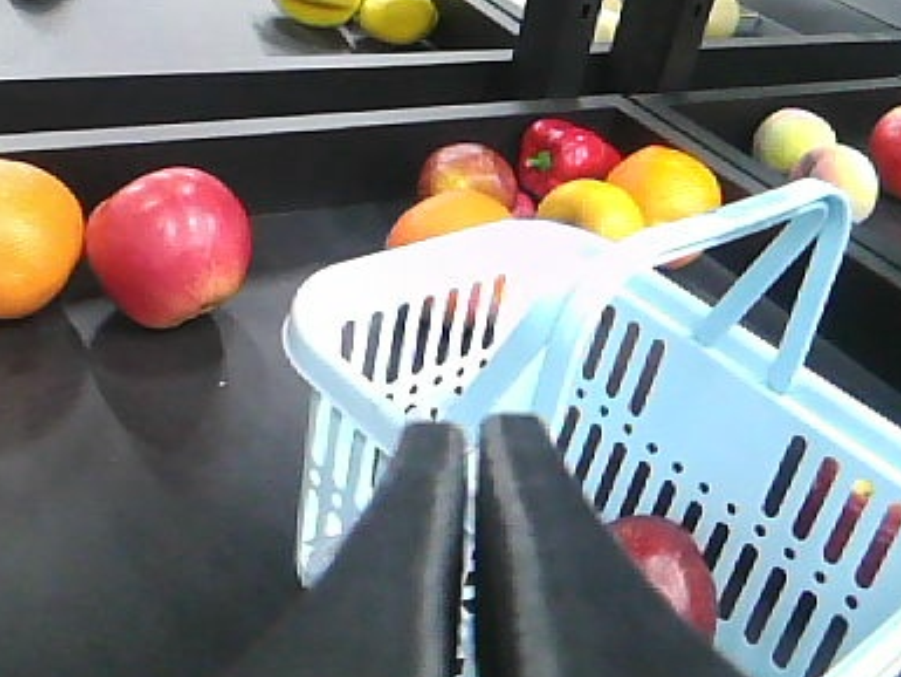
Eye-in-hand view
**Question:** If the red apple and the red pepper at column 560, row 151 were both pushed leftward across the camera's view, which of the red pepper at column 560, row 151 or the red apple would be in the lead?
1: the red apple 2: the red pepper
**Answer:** 1

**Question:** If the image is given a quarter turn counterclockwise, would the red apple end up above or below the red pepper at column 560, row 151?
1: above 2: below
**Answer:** 2

